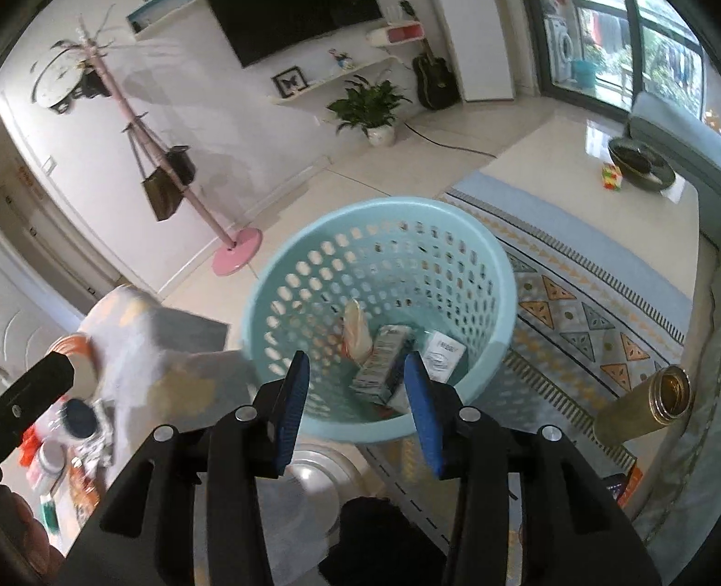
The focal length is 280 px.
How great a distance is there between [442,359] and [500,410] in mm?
126

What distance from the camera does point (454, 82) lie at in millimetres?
1837

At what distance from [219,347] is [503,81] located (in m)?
2.620

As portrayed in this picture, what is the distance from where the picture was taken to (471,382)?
179 mm

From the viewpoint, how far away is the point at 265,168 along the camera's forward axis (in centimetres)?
162.7

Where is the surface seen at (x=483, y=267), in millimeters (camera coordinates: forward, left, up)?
(262, -122, 25)

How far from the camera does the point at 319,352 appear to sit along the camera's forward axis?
38.5 centimetres

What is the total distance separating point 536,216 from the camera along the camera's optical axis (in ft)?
1.821

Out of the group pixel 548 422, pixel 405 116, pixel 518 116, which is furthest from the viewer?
pixel 405 116

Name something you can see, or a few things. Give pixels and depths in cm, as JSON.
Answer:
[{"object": "patterned rug", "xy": [586, 316], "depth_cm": 39.3}, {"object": "pale wrapper", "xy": [357, 329], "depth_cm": 41.9}, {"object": "white box", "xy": [445, 352], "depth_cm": 40.9}, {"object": "blue-and-white carton", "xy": [383, 362], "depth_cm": 41.3}]

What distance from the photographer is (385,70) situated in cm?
160.8

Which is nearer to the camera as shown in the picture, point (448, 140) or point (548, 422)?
point (548, 422)

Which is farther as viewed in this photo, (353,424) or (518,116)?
(518,116)

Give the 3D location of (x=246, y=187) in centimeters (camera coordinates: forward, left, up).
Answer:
(162.7, 72.9, 67.2)

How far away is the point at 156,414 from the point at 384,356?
326mm

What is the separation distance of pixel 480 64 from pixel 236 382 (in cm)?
256.4

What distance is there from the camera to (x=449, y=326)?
0.431 meters

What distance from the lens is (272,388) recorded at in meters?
0.091
